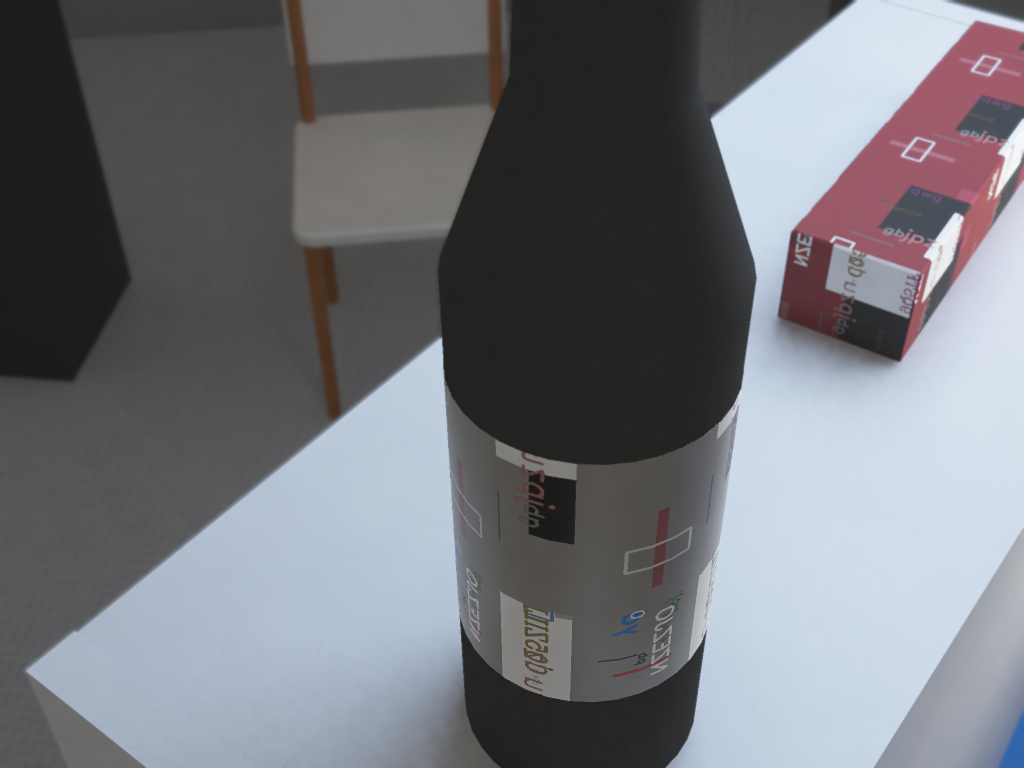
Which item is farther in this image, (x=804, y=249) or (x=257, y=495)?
(x=804, y=249)

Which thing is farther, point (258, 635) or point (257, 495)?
point (257, 495)

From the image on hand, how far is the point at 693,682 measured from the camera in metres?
0.309

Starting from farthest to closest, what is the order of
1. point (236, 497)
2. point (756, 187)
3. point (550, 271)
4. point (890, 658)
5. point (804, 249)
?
point (236, 497), point (756, 187), point (804, 249), point (890, 658), point (550, 271)

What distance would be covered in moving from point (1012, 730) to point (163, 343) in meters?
2.266

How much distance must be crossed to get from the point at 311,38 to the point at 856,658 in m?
2.319

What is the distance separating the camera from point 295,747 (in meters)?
0.326

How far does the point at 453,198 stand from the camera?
2395 millimetres

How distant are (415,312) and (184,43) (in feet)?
4.877

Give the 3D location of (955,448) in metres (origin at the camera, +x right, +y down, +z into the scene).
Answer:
(0.137, 0.020, 0.402)

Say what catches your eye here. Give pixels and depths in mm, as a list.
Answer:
- box (913,201): 437 mm

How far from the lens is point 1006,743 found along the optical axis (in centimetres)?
85.3

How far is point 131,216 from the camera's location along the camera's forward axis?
3174 millimetres

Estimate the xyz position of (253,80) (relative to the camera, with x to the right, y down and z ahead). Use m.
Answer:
(-0.731, -0.858, 3.669)

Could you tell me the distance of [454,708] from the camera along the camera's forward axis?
33.4 cm

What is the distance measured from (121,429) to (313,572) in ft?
7.746

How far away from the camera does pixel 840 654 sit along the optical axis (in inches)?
13.59

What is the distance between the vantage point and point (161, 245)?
10.112 ft
